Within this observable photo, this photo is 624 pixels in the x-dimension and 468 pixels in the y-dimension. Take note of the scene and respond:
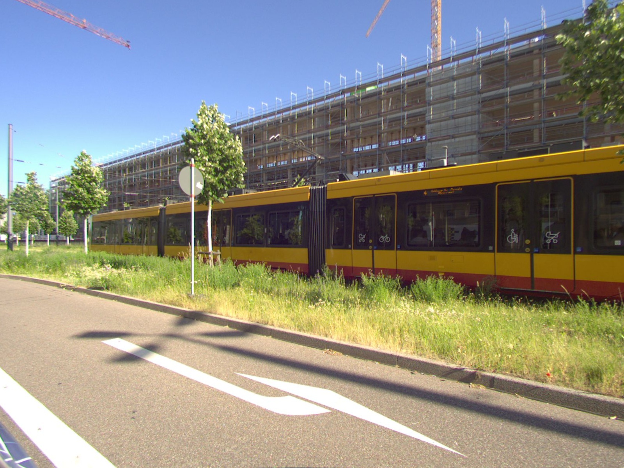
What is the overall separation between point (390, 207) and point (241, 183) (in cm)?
469

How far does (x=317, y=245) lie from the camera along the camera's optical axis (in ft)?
42.6

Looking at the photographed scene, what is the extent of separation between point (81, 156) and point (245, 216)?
370 inches

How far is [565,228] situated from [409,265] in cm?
363

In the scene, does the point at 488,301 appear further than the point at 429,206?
No

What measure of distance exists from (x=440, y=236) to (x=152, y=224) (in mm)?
16392

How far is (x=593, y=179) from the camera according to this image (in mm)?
7996

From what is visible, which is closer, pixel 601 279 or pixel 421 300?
pixel 601 279

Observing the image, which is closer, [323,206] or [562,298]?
[562,298]

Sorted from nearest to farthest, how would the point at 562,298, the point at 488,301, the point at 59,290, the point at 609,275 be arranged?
the point at 609,275 < the point at 562,298 < the point at 488,301 < the point at 59,290

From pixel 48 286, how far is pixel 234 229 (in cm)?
770

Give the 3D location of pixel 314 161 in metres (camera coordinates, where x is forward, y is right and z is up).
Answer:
(53.16, 0.27, 9.66)

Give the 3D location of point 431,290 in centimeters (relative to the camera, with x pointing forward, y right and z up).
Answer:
(906, 275, -126)

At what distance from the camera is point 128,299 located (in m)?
8.54

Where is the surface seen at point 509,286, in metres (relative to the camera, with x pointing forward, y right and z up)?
(9.00, 4.49, -1.17)

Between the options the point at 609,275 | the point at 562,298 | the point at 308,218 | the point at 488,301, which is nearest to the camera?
the point at 609,275

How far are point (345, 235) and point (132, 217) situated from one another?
15.5m

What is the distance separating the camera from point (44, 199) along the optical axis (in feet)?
81.3

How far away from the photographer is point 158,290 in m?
8.86

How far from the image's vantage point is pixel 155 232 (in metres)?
21.1

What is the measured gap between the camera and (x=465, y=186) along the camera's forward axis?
962 centimetres

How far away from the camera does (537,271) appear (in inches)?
338

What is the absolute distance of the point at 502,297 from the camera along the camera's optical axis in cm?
898
